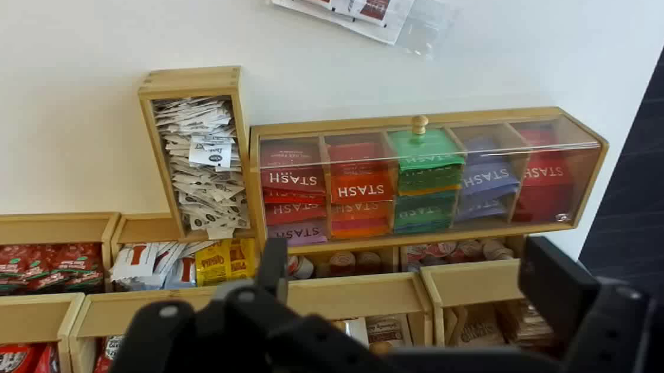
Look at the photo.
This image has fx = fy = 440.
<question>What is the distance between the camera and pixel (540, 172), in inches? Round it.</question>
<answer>18 in.</answer>
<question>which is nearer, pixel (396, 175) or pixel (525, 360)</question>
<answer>Pixel (525, 360).</answer>
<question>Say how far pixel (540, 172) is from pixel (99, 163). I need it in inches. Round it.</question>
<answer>19 in.</answer>
